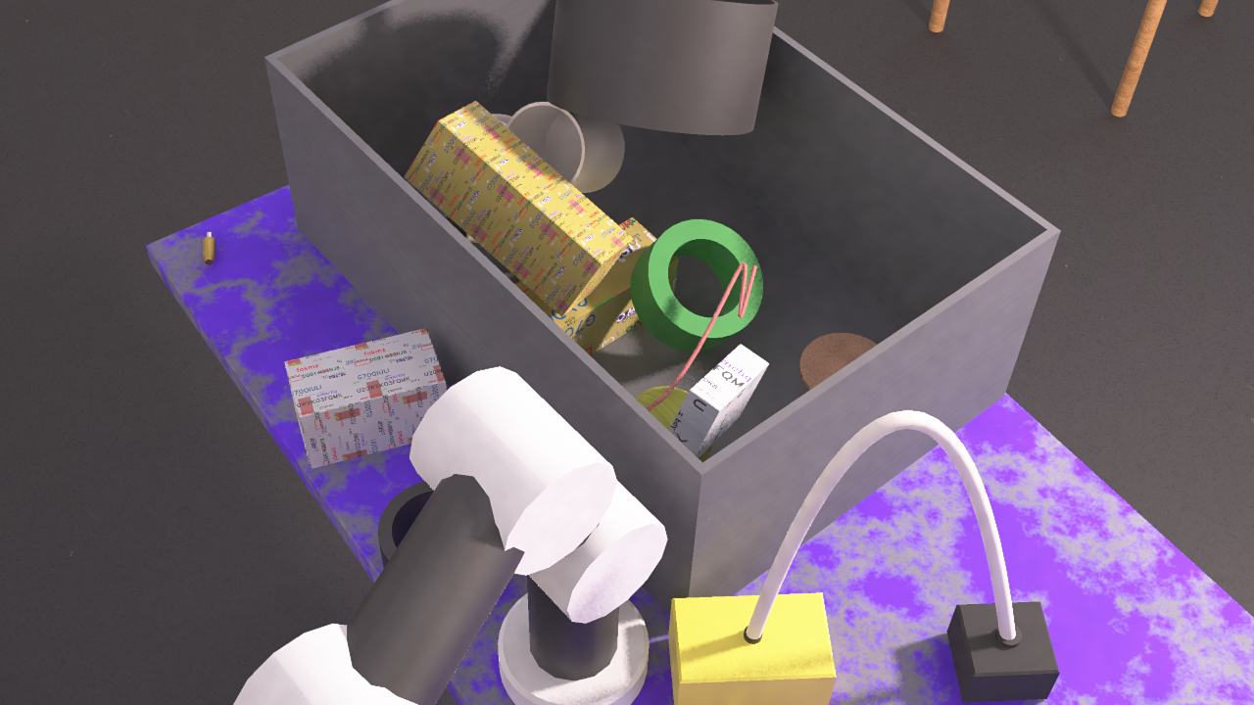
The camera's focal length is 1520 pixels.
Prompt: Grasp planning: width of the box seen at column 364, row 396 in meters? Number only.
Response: 0.13

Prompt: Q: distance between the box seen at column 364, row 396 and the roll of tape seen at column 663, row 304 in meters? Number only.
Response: 0.28

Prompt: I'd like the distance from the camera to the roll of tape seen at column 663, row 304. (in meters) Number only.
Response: 1.37

